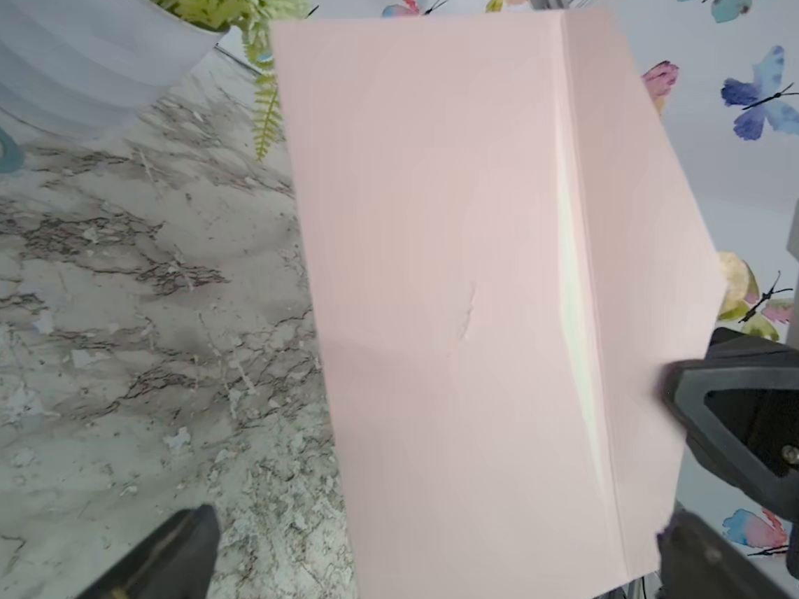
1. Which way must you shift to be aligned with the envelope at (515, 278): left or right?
right
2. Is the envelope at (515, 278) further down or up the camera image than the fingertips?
up
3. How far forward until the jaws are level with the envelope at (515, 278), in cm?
7.8
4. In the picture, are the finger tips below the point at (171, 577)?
no
